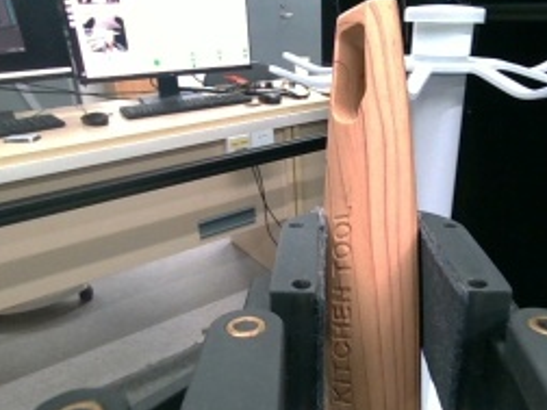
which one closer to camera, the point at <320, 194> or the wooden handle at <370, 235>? The wooden handle at <370, 235>
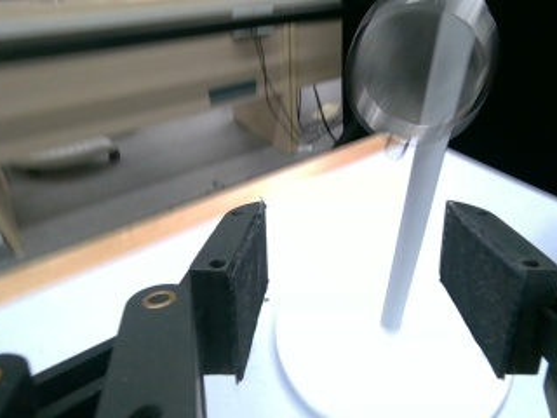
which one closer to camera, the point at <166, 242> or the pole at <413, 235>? The pole at <413, 235>
